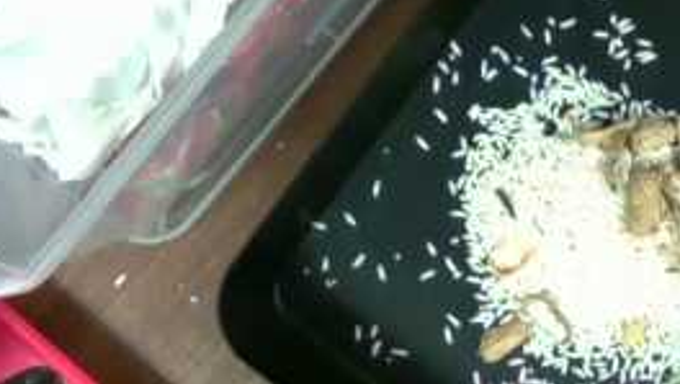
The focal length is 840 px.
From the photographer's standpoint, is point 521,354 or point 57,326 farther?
point 57,326

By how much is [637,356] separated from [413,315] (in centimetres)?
8.9

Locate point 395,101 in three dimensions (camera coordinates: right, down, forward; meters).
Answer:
(0.023, -0.036, 0.333)

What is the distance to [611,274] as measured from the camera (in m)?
0.319

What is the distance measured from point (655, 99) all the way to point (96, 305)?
24.3 centimetres

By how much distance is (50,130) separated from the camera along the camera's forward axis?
1.135 feet

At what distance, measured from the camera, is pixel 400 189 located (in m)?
0.338

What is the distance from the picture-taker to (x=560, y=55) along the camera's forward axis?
0.321m

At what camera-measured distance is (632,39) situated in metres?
0.315

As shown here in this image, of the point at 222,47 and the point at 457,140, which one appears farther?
the point at 457,140

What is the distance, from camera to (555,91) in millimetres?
322

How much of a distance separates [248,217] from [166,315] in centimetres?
5.3

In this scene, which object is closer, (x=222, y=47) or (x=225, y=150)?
(x=222, y=47)

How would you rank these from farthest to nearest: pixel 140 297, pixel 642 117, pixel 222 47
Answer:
pixel 140 297
pixel 642 117
pixel 222 47

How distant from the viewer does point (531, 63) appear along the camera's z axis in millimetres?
324

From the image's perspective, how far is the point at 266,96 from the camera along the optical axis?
1.088 feet

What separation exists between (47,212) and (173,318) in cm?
6.5

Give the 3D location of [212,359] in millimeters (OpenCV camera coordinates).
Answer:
(-50, 67, 361)

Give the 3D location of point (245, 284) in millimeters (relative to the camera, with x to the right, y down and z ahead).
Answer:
(-34, 34, 329)

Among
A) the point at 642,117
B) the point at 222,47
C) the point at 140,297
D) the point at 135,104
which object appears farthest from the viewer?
the point at 140,297

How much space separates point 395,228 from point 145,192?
0.323ft

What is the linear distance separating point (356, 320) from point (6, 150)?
0.506ft

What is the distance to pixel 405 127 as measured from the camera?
1.104ft
